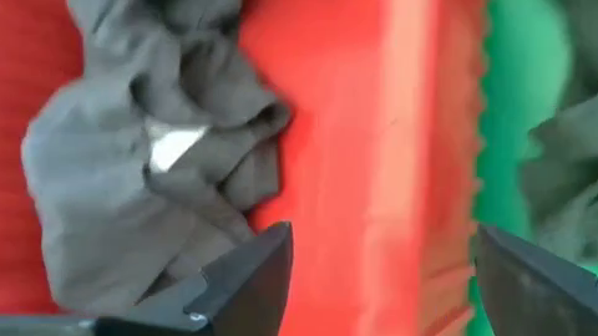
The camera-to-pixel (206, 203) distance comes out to 34.3 cm.
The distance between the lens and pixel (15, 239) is 40.0 cm.
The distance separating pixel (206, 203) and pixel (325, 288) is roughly 12.4 cm.
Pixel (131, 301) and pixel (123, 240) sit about 6.0 cm from each other.
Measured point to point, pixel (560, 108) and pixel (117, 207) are 35.6 cm apart.
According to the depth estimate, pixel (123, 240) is 34.6 cm from the camera.
